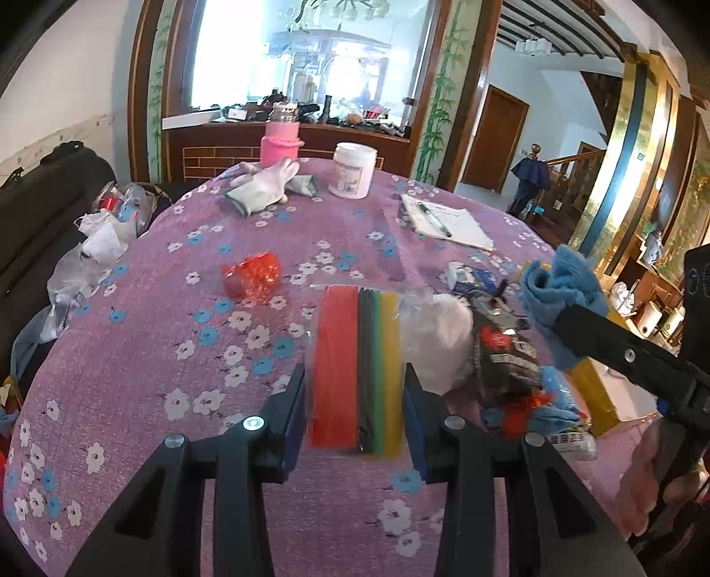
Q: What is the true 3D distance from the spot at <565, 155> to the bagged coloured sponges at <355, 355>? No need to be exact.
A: 234 inches.
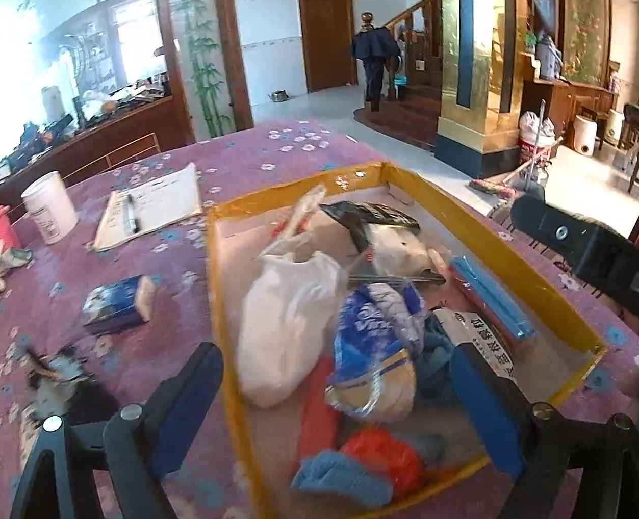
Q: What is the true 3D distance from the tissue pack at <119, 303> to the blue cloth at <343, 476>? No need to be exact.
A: 10 inches.
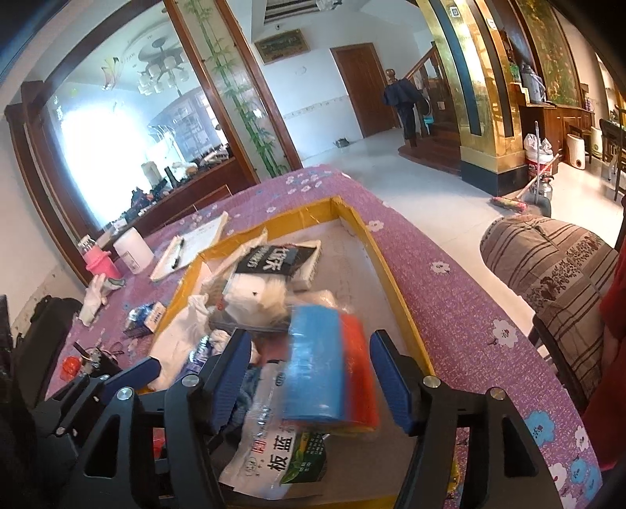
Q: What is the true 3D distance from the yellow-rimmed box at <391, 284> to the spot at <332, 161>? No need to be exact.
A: 148 inches.
